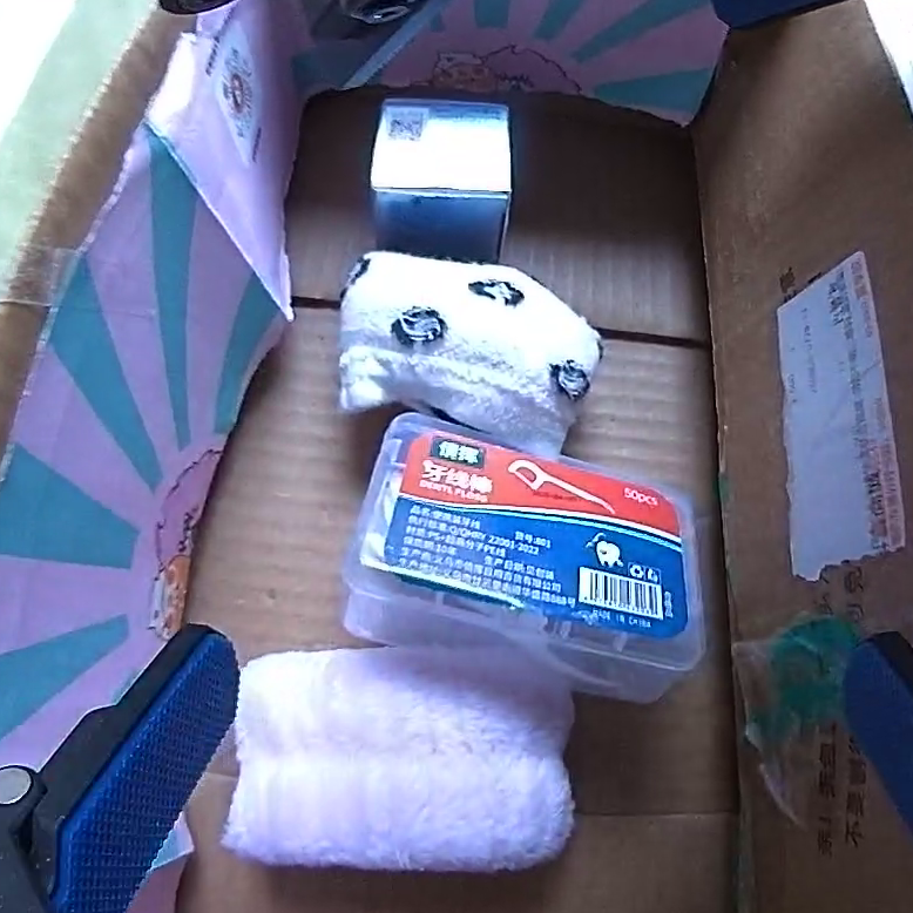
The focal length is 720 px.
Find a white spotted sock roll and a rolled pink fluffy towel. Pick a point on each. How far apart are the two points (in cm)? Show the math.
White spotted sock roll: at (462, 352), depth ≈ 17.2 cm
Rolled pink fluffy towel: at (404, 780), depth ≈ 13.7 cm
Difference in the image plane ≈ 9.3 cm
Depth difference = 17.2 - 13.7 = 3.5 cm
Straight-line distance = √(difference in the image plane² + depth difference²) = √(9.3² + 3.5²) = 9.9 cm
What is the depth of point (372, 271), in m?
0.180
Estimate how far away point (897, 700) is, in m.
0.090
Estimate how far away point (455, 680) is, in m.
0.150
